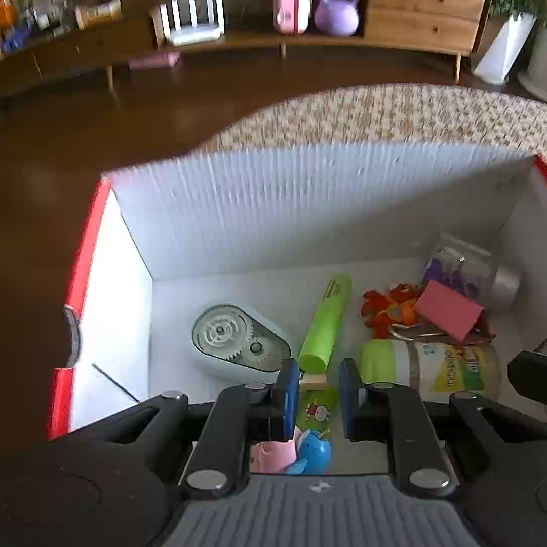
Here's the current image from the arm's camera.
Taking the pale correction-tape dispenser at column 241, row 345 as reference, the pink block at column 449, row 309 appears on the right side in the photo.
Relative to the green tube at column 325, row 319, the pale correction-tape dispenser at column 241, row 345 is on the left in the image.
Left/right direction to push the pale correction-tape dispenser at column 241, row 345 to the green lid at column 378, row 362: right.
The pale correction-tape dispenser at column 241, row 345 sits, compared with the orange flower toy at column 388, row 307, to the left in the photo.
